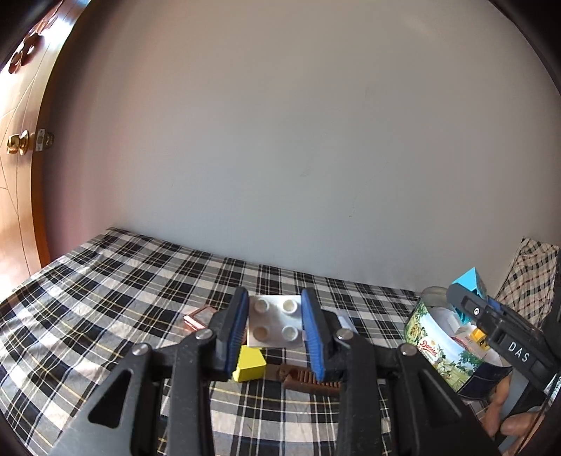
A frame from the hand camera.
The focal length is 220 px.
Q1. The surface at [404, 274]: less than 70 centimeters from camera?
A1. yes

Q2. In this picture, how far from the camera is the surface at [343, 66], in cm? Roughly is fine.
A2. about 30 centimeters

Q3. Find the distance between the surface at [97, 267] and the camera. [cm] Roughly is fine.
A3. about 26 centimeters

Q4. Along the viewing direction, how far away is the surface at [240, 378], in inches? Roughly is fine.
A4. about 7 inches

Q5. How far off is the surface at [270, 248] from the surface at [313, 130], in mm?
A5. about 241 millimeters

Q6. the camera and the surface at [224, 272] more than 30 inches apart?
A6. no

